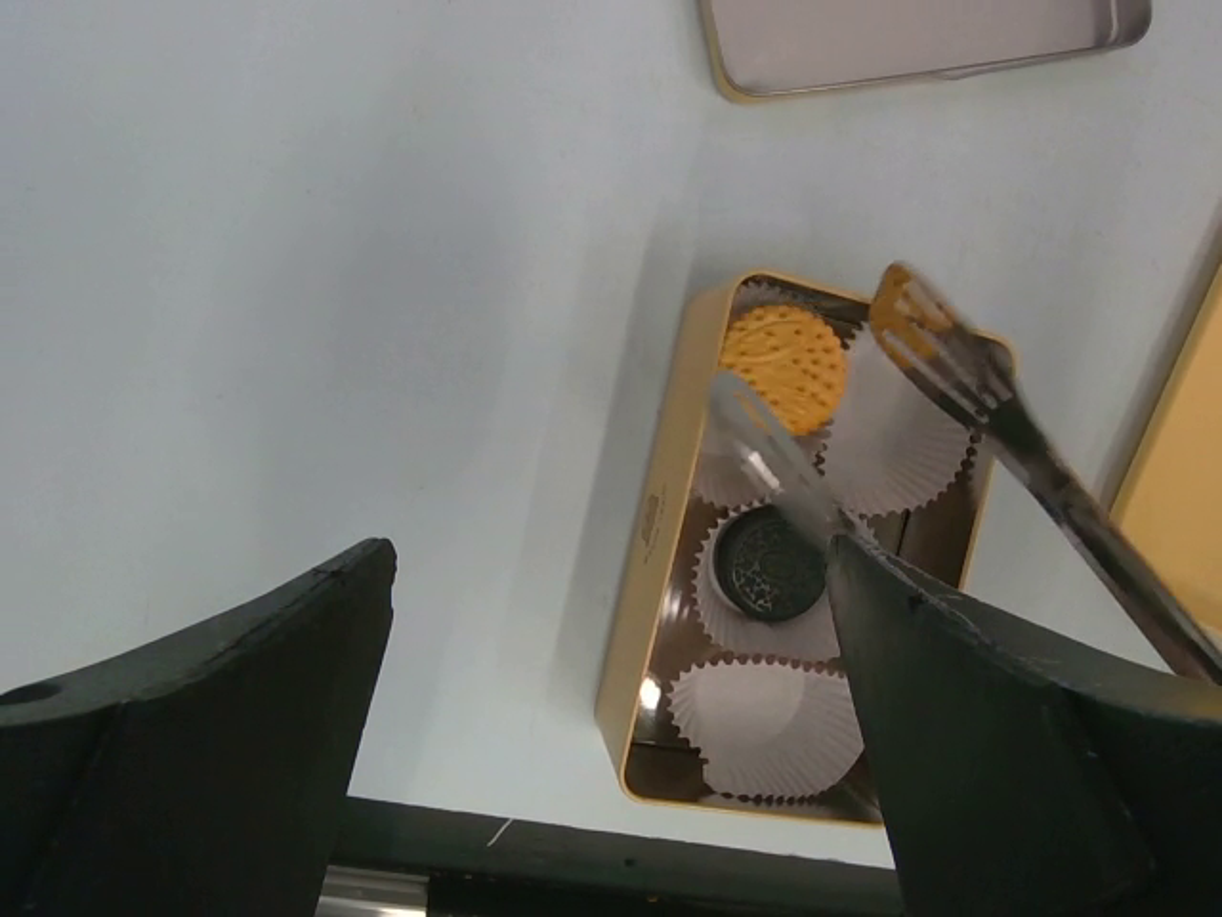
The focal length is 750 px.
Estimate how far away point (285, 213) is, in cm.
26.5
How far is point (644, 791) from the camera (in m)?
0.263
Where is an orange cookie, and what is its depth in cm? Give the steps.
Location: (783, 348)
Opposite edges: (744, 316), (835, 404)
Size in the image = sqrt((835 - 744)^2 + (404 - 316)^2) = 127 px
Real size ≈ 4.9 cm
Distance from the camera = focal length * real size / size in the image = 750 * 4.9 / 127 = 28.9 cm
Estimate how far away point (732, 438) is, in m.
0.286
